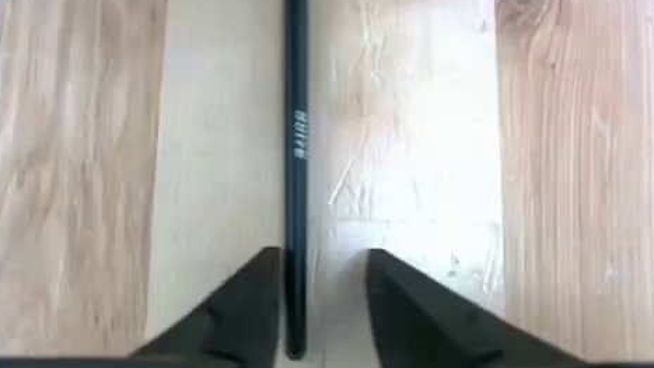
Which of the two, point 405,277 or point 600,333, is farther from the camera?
point 600,333

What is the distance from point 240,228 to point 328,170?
26 millimetres

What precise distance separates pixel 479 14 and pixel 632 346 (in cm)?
9.0

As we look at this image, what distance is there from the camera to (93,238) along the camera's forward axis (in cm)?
10.8

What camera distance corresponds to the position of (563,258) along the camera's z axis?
4.61 inches

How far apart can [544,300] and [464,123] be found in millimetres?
47

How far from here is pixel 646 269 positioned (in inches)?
4.66

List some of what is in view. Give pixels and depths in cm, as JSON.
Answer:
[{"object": "brush", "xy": [293, 132], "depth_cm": 11.5}]

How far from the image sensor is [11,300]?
0.343ft

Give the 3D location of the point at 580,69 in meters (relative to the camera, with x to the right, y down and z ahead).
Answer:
(0.065, -0.029, 0.124)

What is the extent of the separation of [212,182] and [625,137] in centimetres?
10.5

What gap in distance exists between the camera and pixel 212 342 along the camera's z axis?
61mm

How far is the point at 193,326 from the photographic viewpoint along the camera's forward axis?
2.56 inches

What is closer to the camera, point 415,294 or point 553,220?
point 415,294

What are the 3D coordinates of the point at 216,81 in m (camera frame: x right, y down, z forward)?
(-0.029, -0.026, 0.116)

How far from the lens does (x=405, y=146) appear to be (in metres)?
0.118

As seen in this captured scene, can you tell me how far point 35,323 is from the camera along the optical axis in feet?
0.343
